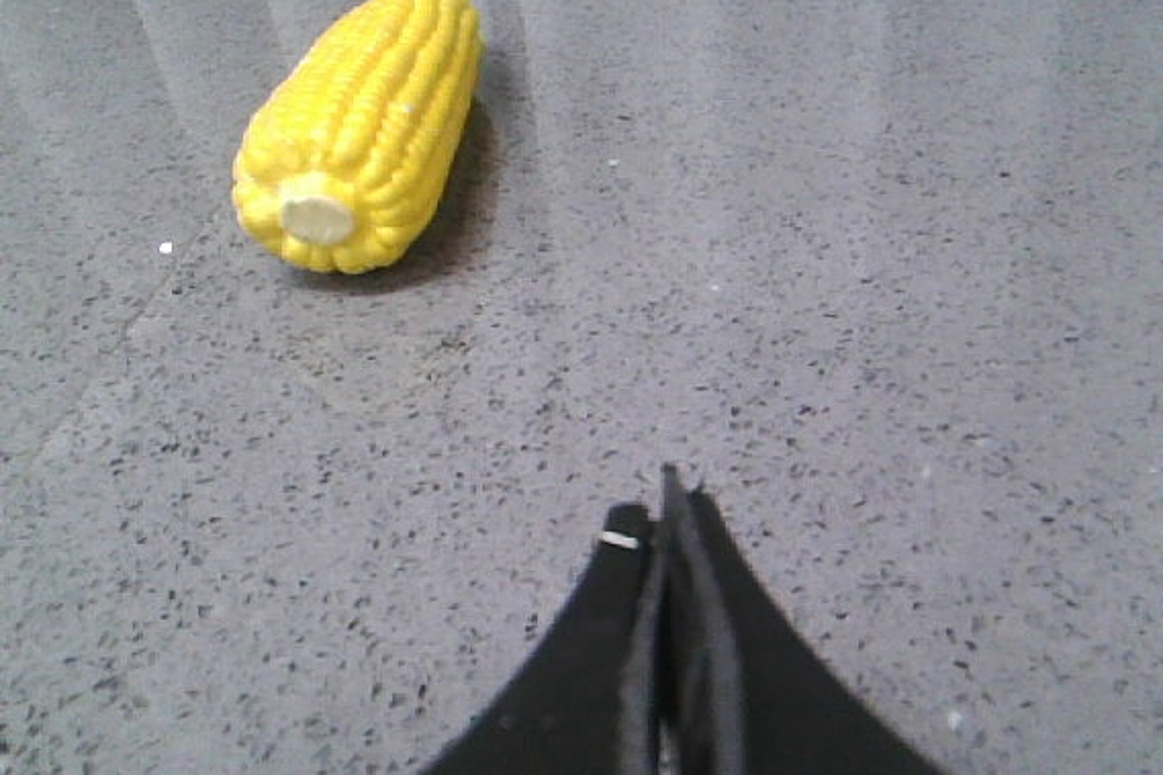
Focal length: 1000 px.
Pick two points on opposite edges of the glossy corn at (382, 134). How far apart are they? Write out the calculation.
True span ≈ 5.3 cm
Endpoints: (299, 65), (447, 188)
Span in the image = √((447 - 299)² + (188 - 65)²) = 192 px
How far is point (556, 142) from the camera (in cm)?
33.7
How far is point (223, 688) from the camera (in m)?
0.167
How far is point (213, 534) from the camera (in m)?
0.196
